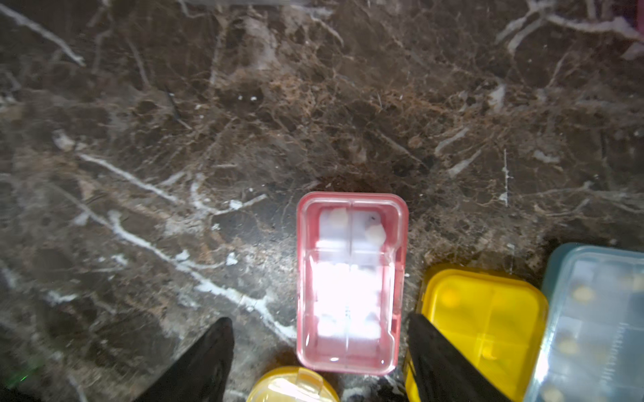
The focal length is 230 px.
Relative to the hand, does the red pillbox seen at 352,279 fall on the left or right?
Right.
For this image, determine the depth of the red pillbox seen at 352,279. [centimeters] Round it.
15cm.
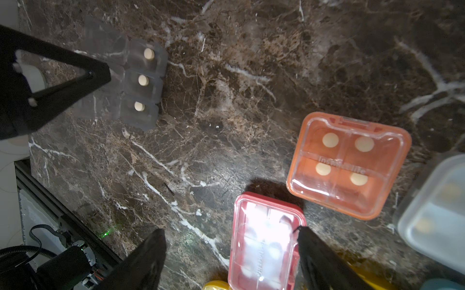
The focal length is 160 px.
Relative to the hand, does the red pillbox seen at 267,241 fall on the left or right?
Right.
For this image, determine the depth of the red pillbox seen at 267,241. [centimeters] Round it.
16cm.
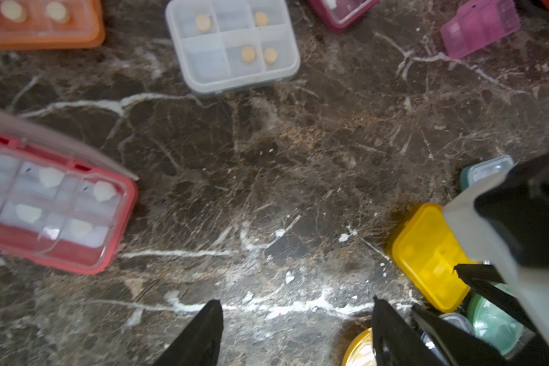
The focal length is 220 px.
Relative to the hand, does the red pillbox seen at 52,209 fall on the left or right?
Left.
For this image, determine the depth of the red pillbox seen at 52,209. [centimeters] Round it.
15cm.
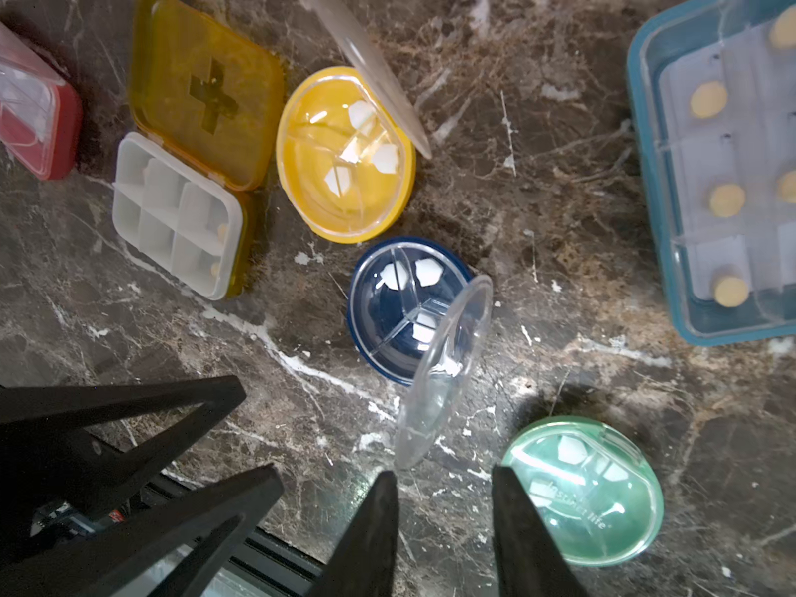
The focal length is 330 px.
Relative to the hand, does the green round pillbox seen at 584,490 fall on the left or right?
Right.
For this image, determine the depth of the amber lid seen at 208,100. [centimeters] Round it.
19cm.
